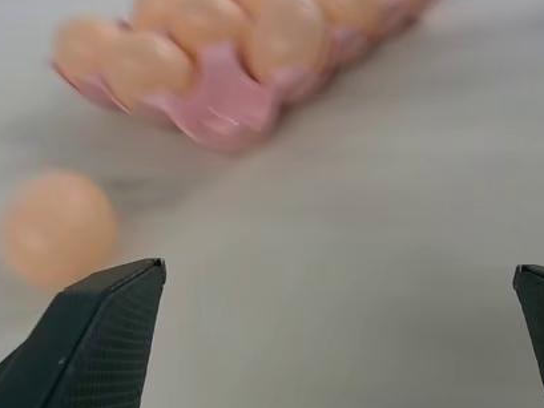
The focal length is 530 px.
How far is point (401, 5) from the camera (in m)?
0.296
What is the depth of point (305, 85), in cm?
25.4
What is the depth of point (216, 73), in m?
0.240
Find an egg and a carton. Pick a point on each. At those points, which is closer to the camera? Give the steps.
Egg: pixel (57, 227), depth ≈ 17.6 cm
Carton: pixel (209, 117), depth ≈ 23.9 cm
Depths: 17.6 < 23.9
Closer to the camera: egg
